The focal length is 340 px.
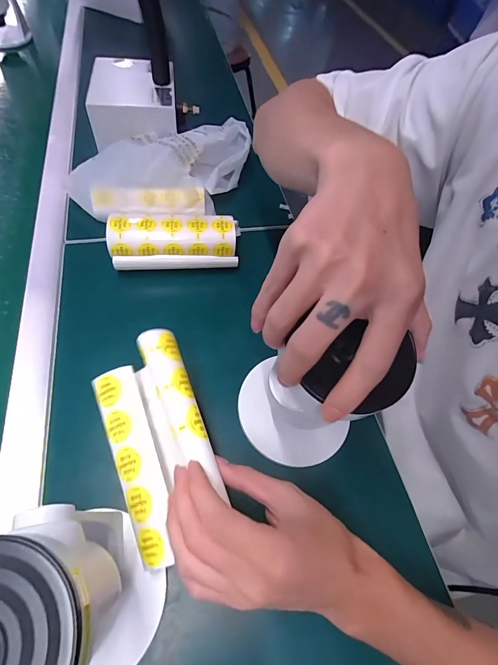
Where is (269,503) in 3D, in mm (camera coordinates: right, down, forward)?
(14, 116, 229)

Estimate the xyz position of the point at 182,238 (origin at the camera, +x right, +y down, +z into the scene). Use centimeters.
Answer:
(-8.6, -12.1, 43.3)

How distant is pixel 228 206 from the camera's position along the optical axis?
1.760 feet

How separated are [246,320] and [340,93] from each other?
0.254 metres

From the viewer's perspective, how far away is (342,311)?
170 millimetres

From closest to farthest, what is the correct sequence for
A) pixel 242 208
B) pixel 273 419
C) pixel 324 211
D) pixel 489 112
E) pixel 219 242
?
1. pixel 324 211
2. pixel 489 112
3. pixel 273 419
4. pixel 219 242
5. pixel 242 208

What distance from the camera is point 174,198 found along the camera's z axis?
502 millimetres

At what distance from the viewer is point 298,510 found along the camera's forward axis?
0.746 feet

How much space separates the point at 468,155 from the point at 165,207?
15.29 inches

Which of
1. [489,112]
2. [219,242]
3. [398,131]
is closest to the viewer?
[489,112]

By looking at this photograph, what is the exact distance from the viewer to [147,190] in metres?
0.495

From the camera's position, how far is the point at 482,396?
0.240m

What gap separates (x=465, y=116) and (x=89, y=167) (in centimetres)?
46.4

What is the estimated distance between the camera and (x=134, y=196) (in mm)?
489

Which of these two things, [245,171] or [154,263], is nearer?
[154,263]

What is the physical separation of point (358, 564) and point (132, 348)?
13.44 inches

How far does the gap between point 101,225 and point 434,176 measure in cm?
43.4

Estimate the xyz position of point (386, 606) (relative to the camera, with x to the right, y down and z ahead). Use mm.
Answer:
(88, 174, 215)

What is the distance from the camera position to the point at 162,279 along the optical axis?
1.616ft

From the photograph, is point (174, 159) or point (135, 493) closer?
point (135, 493)

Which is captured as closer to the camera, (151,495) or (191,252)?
(151,495)

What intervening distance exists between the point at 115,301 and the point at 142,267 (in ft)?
0.233

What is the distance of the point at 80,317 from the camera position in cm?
44.8
